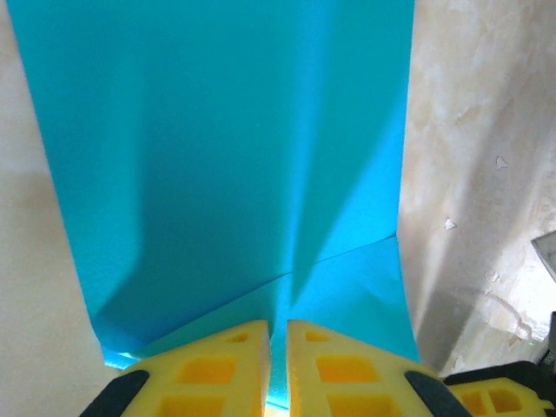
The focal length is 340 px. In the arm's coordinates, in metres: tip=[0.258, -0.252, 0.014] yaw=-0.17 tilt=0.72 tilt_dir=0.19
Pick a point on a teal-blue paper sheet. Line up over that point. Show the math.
Teal-blue paper sheet: pixel (222, 135)
Spot straight below the gripper: (273, 334)
Error right in the picture ≈ -0.015 m
Error up in the picture ≈ 0.053 m
Picture right, in the arm's axes = (cos(yaw), sin(yaw)) = (cos(-0.17), sin(-0.17)) = (0.986, -0.169)
Picture up, in the arm's axes = (-sin(yaw), cos(yaw)) = (0.169, 0.986)
Move = error right × picture right + error up × picture up = -0.015 × (0.986, -0.169) + 0.053 × (0.169, 0.986) = (-0.006, 0.055) m
Target = tip + move = (0.258, -0.252) + (-0.006, 0.055) = (0.252, -0.197) m
Distance to move = √((-0.006)² + 0.055²) = 0.055 m
Already lined up (within 0.02 m)? 0.055 ≥ 0.02, so no
